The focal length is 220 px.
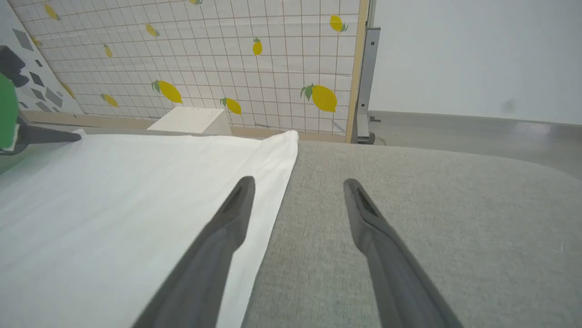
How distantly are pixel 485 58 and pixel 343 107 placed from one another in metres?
0.446

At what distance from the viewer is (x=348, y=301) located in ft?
0.462

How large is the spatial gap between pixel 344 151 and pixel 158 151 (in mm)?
223

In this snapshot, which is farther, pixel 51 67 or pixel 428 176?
pixel 51 67

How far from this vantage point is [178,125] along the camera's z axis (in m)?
0.747

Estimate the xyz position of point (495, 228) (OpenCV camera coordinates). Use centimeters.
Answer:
(16.7, 5.3, 17.6)

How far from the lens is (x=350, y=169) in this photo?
0.766 feet

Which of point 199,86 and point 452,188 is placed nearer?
point 452,188

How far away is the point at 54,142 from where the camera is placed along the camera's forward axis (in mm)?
304

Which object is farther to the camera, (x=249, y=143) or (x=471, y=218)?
(x=249, y=143)

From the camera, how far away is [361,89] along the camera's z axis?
2.537 feet

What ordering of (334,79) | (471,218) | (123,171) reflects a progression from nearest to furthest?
(471,218), (123,171), (334,79)

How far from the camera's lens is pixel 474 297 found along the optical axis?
0.139 meters

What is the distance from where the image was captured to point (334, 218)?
18.8cm

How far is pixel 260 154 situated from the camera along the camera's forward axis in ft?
0.846

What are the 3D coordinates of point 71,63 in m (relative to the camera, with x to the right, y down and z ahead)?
(-0.863, -0.394, 0.843)

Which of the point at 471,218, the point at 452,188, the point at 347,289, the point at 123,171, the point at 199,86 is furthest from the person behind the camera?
the point at 199,86

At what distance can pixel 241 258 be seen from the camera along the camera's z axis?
16.4 cm

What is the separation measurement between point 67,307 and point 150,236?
65 mm

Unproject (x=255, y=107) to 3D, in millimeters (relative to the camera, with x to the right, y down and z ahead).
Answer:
(-119, -190, 769)

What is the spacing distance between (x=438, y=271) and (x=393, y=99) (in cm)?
76.0

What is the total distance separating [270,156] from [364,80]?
0.635 m

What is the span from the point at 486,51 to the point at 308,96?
53.9 cm
